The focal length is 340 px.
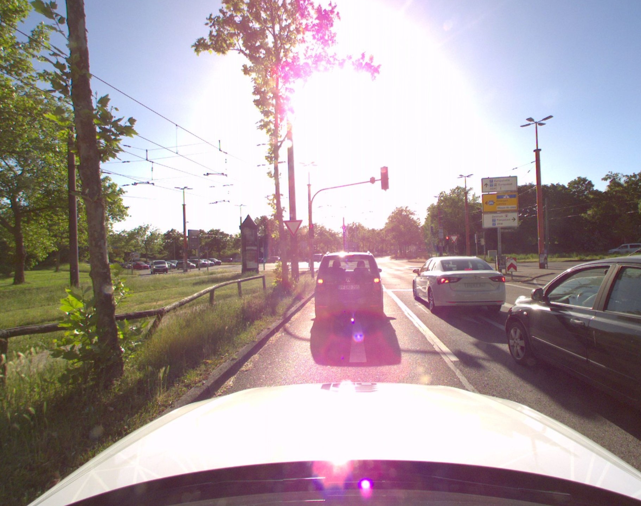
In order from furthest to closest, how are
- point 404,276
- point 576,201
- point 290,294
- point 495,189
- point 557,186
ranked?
1. point 557,186
2. point 576,201
3. point 404,276
4. point 495,189
5. point 290,294

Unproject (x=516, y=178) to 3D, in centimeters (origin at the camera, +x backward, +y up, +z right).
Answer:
(-2101, 473, 1261)

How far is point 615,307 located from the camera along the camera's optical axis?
3144 millimetres

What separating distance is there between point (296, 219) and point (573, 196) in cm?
6269

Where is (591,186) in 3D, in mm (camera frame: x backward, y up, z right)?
(-60681, 12418, 51126)

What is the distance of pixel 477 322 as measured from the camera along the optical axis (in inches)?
286

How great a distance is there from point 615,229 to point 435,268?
71905mm

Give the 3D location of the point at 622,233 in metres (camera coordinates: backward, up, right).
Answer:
(-54.64, 3.31, 51.71)

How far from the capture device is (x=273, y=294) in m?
11.1

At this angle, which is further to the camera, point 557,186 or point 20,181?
point 557,186

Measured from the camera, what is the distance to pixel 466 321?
24.4 ft

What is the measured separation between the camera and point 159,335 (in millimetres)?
5033

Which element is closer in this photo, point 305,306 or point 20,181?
point 305,306

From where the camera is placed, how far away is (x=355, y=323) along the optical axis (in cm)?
766

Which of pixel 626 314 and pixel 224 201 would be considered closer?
pixel 626 314

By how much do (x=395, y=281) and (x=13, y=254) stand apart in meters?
35.7

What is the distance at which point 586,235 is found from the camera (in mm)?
58924

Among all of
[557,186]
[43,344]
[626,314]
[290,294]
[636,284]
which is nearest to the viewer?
[626,314]

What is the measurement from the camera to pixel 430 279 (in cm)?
885

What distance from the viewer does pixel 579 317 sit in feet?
10.7

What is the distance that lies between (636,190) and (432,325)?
236ft

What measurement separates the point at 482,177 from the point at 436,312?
16.3 metres

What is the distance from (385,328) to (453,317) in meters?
2.14
